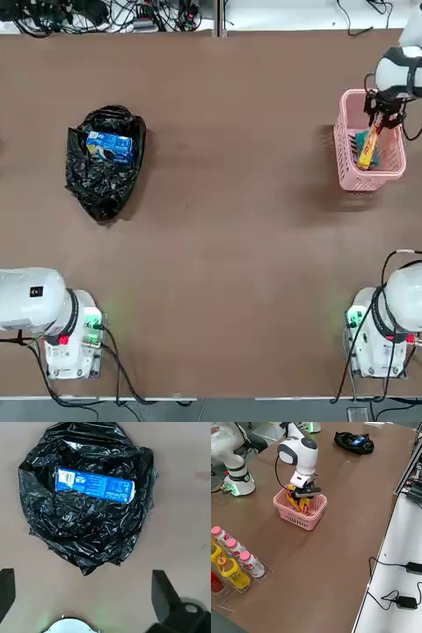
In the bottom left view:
(1) How long is the blue pack near (94, 484), measured along its longest visible side, in millimeters?
Solution: 189 mm
(2) What's the grasp width for the blue pack near (94, 484), in millimeters?
Solution: 53 mm
(3) Can you estimate how far the blue pack near (94, 484) is from the black bag near (84, 530), in millimeters?
Solution: 153 mm
(4) Before I pick it up, is the black bag near (84, 530) wider than 200 mm?
Solution: yes
(5) Which one's nearer, the black bag near (84, 530) or the blue pack near (94, 484)?
Solution: the blue pack
